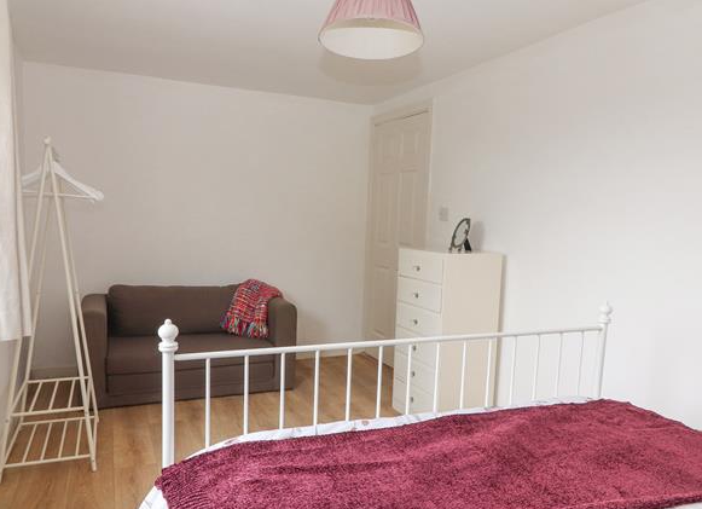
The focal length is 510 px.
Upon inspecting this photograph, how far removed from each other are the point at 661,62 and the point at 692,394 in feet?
4.78

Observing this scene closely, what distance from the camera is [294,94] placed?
433 cm

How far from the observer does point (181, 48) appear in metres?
3.12

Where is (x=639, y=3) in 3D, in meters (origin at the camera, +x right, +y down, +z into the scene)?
(1.33, -1.16, 2.39)

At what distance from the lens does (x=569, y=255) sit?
279 centimetres

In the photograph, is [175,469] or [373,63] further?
[373,63]

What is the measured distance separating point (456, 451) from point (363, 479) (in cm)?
33

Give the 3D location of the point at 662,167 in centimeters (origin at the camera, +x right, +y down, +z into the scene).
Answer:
(139, -39, 232)

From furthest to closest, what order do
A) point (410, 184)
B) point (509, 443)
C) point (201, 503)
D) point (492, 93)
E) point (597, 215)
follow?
point (410, 184) → point (492, 93) → point (597, 215) → point (509, 443) → point (201, 503)

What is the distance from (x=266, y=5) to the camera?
2.44 metres

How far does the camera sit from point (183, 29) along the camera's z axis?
278 cm

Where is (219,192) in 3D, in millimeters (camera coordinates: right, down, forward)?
(-1089, -509, 4178)

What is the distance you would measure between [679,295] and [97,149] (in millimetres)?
3770

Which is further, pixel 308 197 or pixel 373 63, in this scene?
pixel 308 197

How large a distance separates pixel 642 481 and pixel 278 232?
3.42 meters

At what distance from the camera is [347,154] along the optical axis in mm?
4638

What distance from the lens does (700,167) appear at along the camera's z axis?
2.18 metres

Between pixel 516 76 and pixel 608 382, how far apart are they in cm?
182

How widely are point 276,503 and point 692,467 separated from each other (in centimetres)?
121

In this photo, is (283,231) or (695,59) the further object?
(283,231)

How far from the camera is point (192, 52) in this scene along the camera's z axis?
3.19 m

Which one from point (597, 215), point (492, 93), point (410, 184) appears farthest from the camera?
point (410, 184)

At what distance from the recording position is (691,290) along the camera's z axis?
2209 mm
